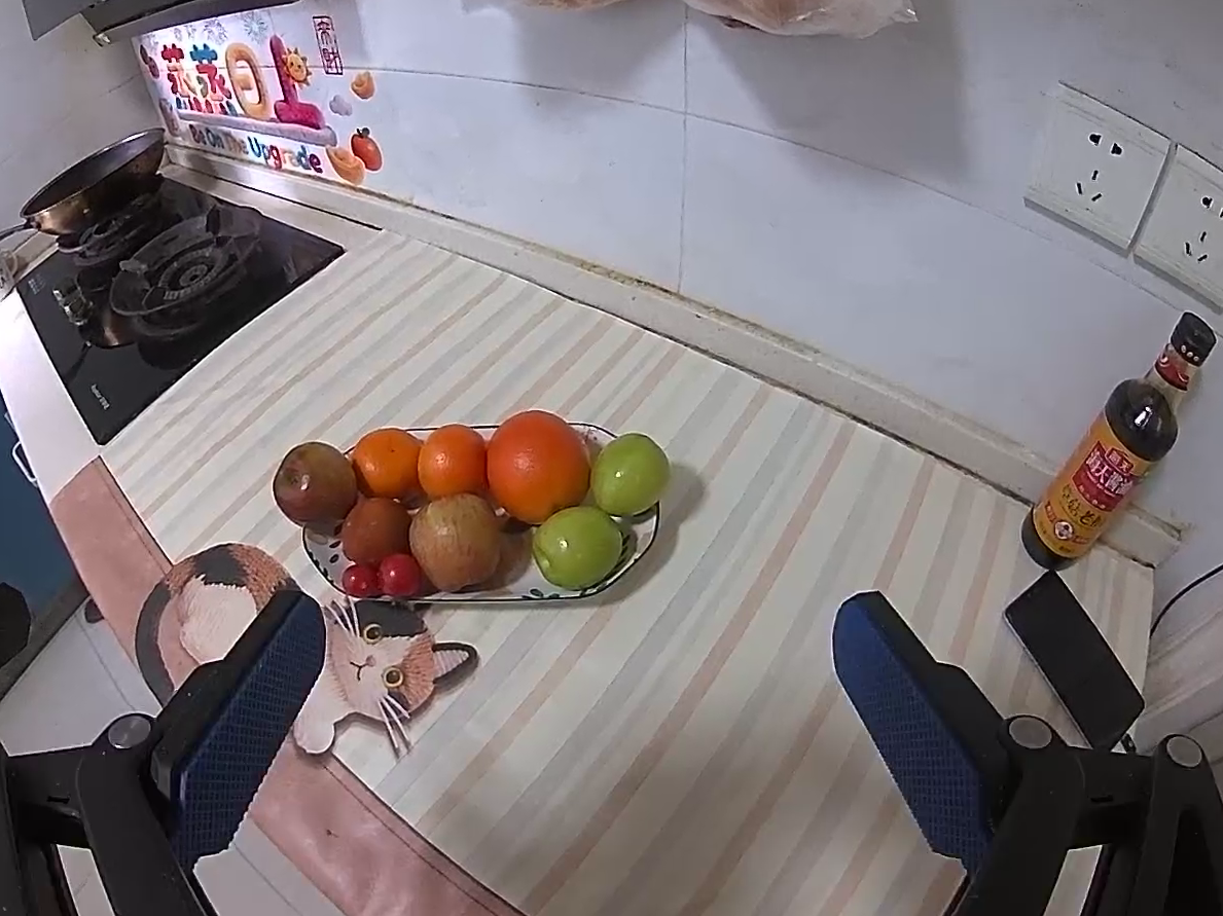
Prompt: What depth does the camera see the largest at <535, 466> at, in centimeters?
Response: Roughly 43.8 cm.

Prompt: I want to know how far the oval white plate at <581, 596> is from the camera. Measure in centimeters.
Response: It's about 41.5 cm away.

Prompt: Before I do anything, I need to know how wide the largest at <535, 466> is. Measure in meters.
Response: It's about 0.076 m across.

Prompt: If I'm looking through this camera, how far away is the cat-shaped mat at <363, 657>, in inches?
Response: 16.5 in or so.

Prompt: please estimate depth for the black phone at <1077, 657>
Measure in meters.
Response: I'd estimate 0.354 m.

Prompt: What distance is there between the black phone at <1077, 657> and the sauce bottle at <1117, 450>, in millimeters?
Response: Best guess: 169 mm.

